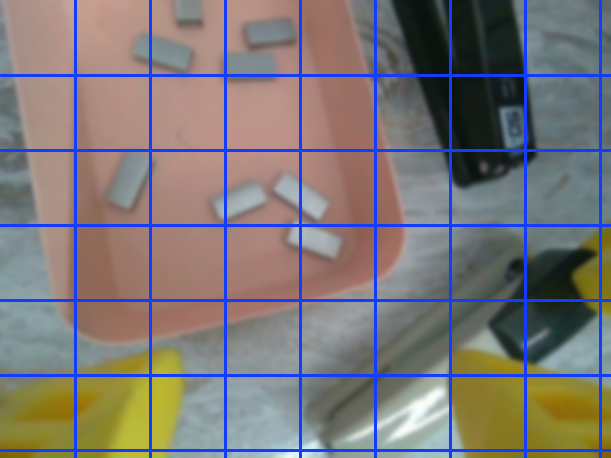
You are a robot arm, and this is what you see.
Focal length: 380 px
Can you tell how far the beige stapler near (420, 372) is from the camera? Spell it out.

Sixteen centimetres

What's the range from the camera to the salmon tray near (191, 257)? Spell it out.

Seventeen centimetres

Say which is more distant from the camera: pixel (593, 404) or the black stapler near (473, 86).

The black stapler near (473, 86)

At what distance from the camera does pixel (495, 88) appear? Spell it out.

Seventeen centimetres

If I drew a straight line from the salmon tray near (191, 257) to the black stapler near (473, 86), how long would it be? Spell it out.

Sixteen centimetres

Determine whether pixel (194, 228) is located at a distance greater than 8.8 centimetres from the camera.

Yes

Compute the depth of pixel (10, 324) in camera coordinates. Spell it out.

Sixteen centimetres

